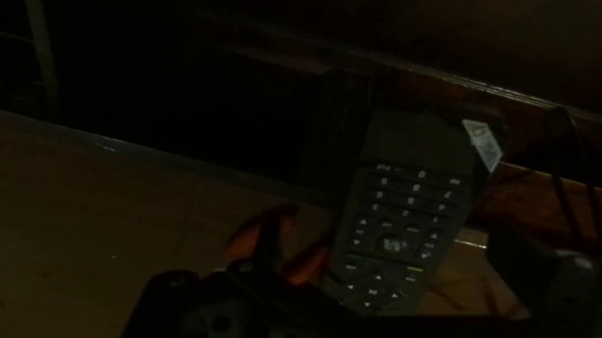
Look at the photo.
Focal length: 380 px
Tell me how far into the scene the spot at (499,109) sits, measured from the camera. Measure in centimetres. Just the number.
41.5

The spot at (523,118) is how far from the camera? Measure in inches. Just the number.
16.4

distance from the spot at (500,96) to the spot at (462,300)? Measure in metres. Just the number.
0.255

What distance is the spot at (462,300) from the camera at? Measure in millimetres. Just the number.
244

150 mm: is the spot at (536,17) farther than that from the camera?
Yep.

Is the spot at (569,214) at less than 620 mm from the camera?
Yep.

